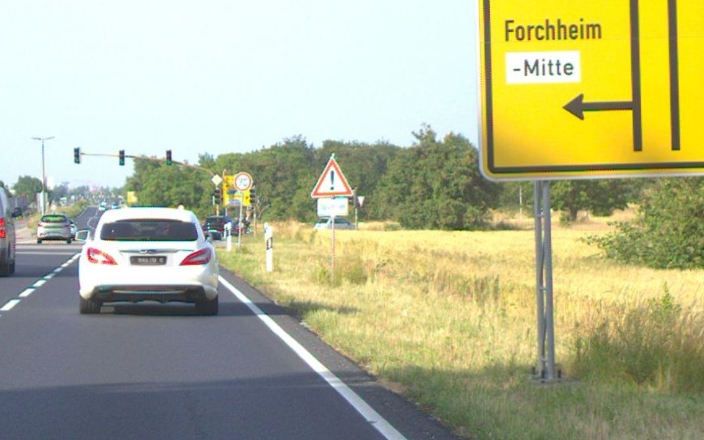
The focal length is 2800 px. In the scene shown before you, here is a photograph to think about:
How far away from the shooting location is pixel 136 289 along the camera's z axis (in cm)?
3612

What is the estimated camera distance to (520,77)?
941 inches

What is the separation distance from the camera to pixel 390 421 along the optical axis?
62.2 feet

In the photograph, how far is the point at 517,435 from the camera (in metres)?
17.3

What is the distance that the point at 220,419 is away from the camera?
19232 millimetres

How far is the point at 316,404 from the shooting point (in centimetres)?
2048

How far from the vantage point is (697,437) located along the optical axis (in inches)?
682

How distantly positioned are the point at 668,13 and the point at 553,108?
1257 mm

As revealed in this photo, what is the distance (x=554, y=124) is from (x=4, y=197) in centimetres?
3384

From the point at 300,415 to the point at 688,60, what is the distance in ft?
19.9

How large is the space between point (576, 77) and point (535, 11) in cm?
66

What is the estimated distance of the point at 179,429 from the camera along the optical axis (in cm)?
1823

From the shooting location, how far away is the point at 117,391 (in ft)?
71.3

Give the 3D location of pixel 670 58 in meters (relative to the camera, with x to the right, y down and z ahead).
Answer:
(2.70, -1.36, 24.00)

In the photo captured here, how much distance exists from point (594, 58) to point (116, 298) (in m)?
13.9

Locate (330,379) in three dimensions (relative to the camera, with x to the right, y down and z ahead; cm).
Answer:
(-18, 133, 2345)

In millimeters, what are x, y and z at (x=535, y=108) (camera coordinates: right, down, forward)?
(1548, -943, 23908)

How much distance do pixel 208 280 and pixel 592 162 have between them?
12691mm
